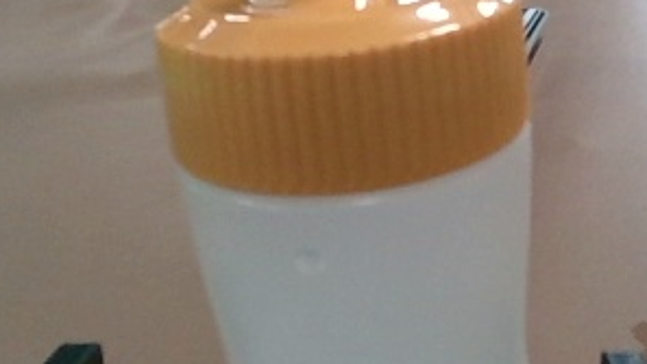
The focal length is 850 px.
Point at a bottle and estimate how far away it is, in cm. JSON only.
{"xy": [349, 127], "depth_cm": 10.0}
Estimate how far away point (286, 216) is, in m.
0.103
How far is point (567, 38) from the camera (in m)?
0.642
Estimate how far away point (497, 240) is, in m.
0.116
